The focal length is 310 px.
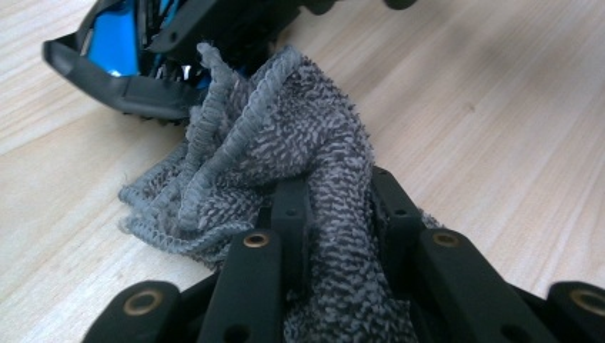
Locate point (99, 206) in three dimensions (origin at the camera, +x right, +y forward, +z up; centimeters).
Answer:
(-7.5, 11.3, -1.3)

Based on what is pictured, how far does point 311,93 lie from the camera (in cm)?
8.4

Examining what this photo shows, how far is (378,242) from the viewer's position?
2.81 inches

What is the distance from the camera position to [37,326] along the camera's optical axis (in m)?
0.10

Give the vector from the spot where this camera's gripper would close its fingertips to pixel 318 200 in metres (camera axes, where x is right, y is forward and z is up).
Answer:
(-0.006, -0.039, 0.000)

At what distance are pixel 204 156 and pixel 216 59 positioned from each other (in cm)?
2.5

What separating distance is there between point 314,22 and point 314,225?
11.9 cm

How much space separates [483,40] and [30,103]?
213 millimetres

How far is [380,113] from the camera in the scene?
0.463 feet

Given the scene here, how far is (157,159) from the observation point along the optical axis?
0.398ft

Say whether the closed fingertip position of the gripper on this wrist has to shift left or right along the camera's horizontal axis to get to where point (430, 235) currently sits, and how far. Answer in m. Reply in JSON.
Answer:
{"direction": "right", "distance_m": 0.018}

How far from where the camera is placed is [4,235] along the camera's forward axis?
4.19 inches

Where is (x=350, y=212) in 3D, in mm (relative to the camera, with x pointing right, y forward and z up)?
(11, 72, -9)

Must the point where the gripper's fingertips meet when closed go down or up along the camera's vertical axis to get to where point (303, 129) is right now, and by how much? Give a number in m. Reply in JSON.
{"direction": "up", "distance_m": 0.018}

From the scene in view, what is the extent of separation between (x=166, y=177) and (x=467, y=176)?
12.2 cm

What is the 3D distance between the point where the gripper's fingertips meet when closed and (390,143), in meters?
0.04

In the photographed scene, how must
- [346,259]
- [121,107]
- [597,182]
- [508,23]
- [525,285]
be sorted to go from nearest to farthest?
1. [346,259]
2. [121,107]
3. [525,285]
4. [597,182]
5. [508,23]

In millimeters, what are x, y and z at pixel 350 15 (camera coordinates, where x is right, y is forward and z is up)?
(24, 158, 80)

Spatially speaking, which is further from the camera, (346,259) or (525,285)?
(525,285)

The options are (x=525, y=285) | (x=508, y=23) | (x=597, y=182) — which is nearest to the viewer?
(x=525, y=285)

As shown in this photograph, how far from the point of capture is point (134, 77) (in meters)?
0.10

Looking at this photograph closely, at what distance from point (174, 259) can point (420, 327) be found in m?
0.08

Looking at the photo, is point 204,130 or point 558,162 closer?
point 204,130

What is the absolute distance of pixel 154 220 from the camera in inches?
3.45

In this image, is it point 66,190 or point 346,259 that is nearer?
point 346,259

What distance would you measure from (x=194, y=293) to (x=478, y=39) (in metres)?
0.18

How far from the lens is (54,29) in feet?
0.44
